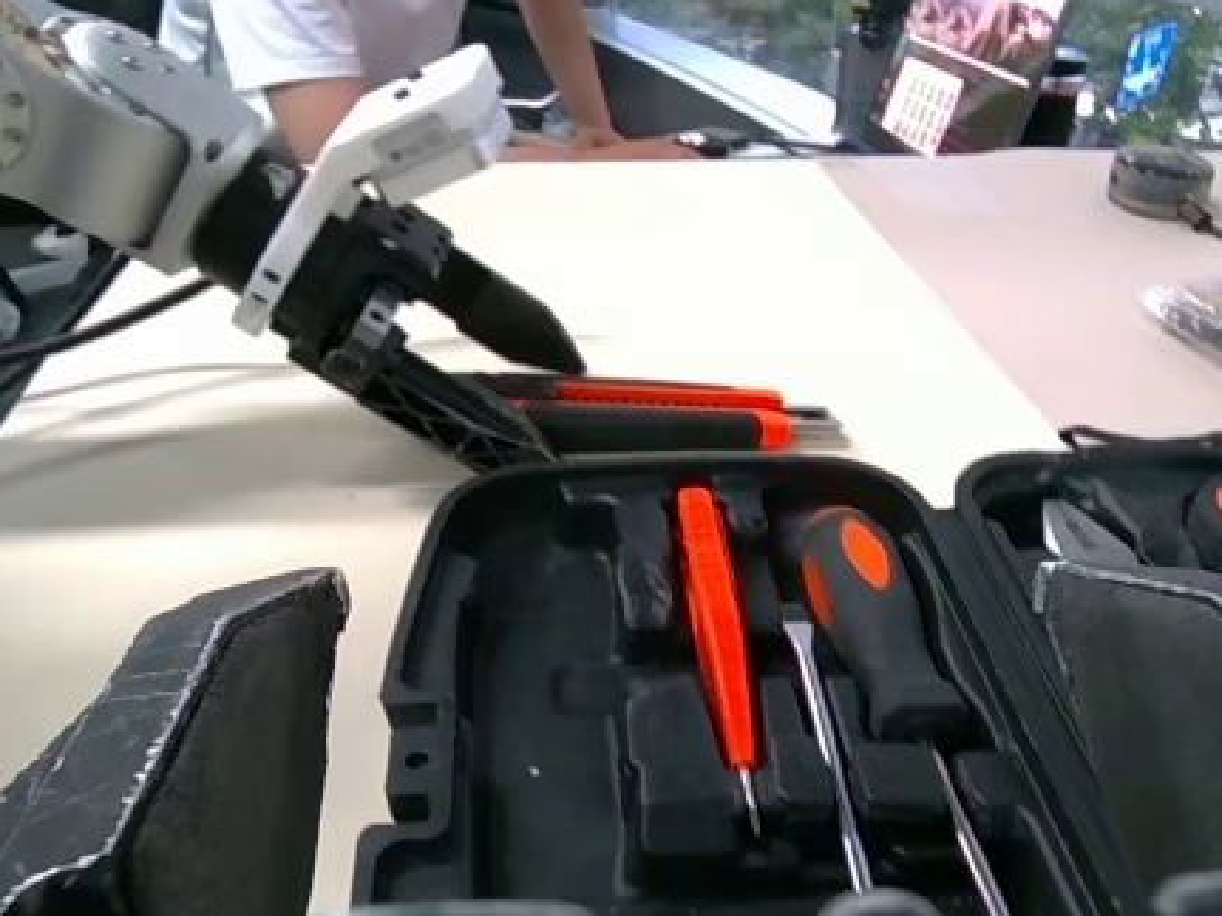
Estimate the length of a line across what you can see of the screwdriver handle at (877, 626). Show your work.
Physical size ≈ 2.4 cm
Opposite edges: (834, 647), (917, 609)
Apparent size = √((917 - 834)² + (647 - 609)²) = 91 px
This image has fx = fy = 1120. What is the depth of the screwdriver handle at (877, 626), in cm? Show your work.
Distance from the camera = focal length × physical size / apparent size = 1120 × 2.4 / 91 = 29.5 cm
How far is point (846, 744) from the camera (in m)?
0.257
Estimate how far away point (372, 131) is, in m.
0.319
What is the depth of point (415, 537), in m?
0.356
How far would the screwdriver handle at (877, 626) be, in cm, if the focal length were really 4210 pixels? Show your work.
Distance from the camera = focal length × physical size / apparent size = 4210 × 2.4 / 91 = 111.0 cm
